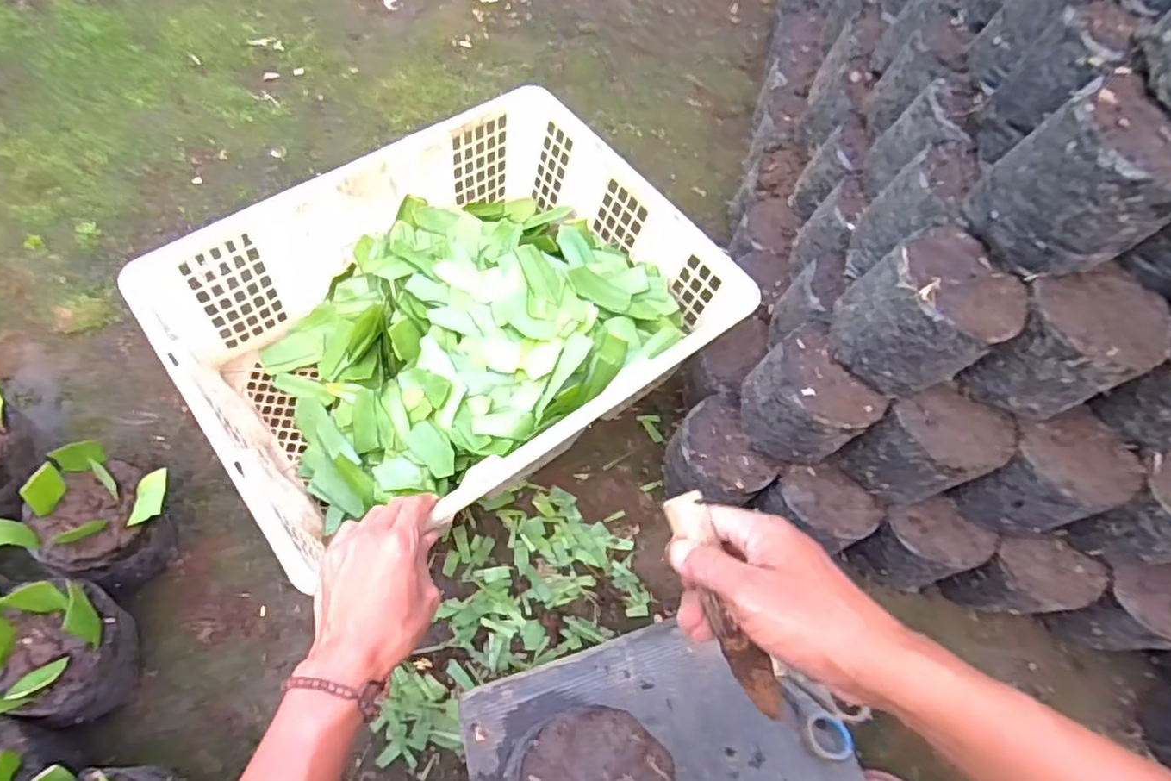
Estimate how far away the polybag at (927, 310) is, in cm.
48.6
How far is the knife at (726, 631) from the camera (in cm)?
39.0
